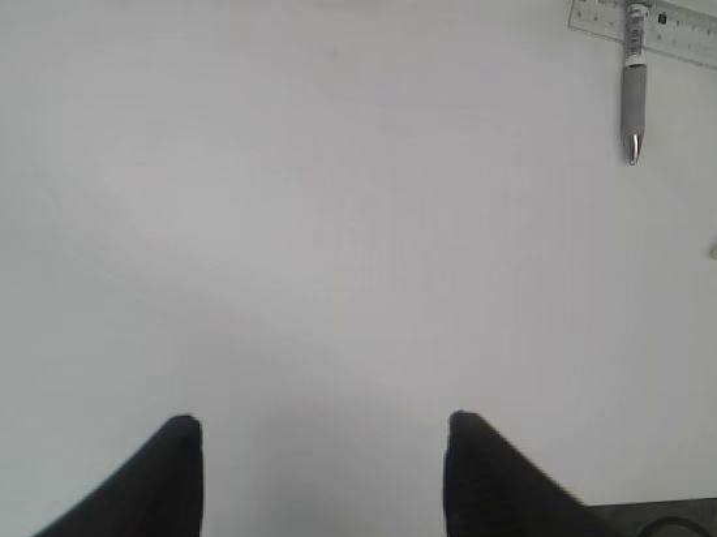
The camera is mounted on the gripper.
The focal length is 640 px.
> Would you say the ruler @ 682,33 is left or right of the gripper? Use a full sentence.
To reach the ruler @ 682,33, the hand has to go right.
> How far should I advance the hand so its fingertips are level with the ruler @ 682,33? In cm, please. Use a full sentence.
The gripper's remaining advance to be level with the ruler @ 682,33 is 30 centimeters.
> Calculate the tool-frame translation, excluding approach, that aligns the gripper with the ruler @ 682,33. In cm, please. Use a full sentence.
The sideways and vertical offset from the gripper's axis to the ruler @ 682,33 is 21 centimeters to the right and 8 centimeters up.
